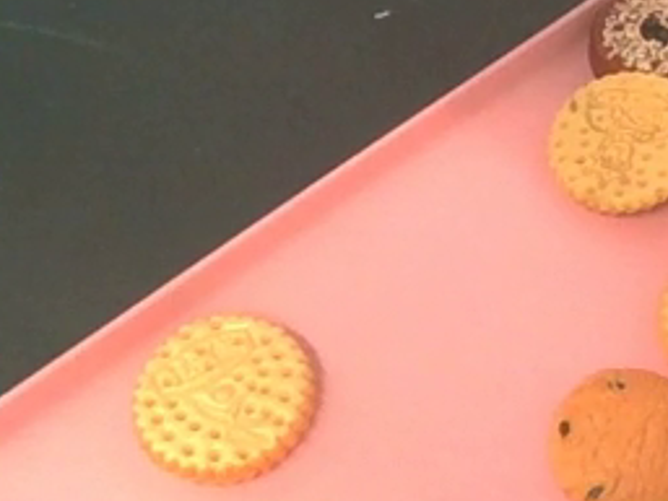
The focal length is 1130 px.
1. Which is nearer to us in this shot, the spot at (458,468) or the spot at (476,53)?
A. the spot at (476,53) B. the spot at (458,468)
B.
2. What distance separates the spot at (570,232) from the camera?
A. 71 cm B. 154 cm C. 33 cm D. 333 cm
C.
3. From the camera, how far is the spot at (240,356)?
A. 30 cm B. 18 cm
A.
4. Need depth of the spot at (336,86) from the camera.
A. 9 cm B. 23 cm C. 15 cm D. 38 cm
D.
5. Please tell me the depth of the spot at (341,258) as seen from the camera.
A. 33 cm B. 66 cm
A.
6. Report the depth value at the spot at (318,219).
A. 34 cm B. 149 cm C. 16 cm D. 71 cm
A.
